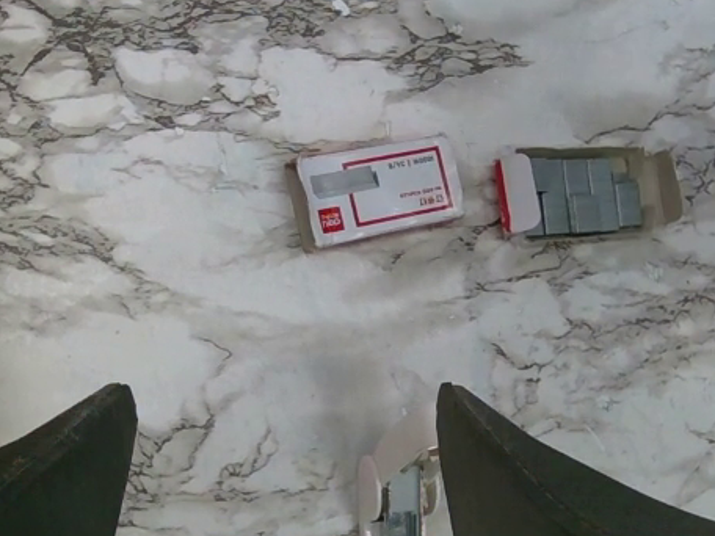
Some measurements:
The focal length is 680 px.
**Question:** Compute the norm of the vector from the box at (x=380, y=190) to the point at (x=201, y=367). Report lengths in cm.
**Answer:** It comes to 10.3 centimeters.

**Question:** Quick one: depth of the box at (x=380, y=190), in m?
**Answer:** The camera is 0.284 meters from the box at (x=380, y=190).

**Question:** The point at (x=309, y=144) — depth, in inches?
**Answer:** The camera is 11.6 inches from the point at (x=309, y=144).

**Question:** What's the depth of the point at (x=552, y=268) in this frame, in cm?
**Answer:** It's roughly 32.2 centimeters from the lens.

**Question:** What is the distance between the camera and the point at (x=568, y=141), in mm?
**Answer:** Somewhere near 331 millimeters.

